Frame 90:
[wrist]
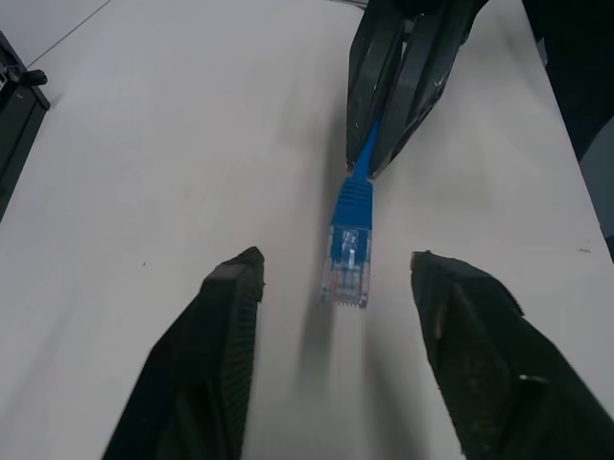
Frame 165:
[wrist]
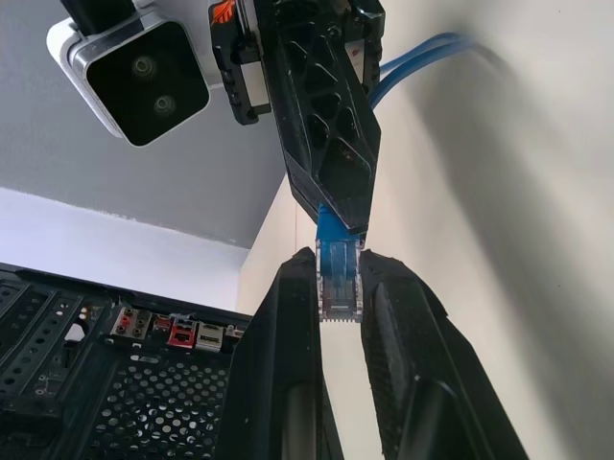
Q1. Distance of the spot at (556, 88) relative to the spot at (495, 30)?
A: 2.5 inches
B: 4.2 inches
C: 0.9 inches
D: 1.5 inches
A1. A

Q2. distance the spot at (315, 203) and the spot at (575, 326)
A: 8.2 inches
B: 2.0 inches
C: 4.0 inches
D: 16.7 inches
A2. C

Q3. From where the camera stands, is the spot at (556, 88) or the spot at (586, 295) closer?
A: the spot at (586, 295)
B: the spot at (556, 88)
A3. A

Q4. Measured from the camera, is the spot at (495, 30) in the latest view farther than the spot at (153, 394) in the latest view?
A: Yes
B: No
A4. B

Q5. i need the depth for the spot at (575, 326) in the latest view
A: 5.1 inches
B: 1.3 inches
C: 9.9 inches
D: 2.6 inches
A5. A

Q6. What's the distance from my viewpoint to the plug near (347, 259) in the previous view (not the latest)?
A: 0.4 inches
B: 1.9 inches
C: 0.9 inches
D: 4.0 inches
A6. D

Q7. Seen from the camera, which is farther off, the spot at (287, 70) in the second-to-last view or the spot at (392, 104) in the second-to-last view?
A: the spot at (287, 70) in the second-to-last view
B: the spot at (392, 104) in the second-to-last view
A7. A

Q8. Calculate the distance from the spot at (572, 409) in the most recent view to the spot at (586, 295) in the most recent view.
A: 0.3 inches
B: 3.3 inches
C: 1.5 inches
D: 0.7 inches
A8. C

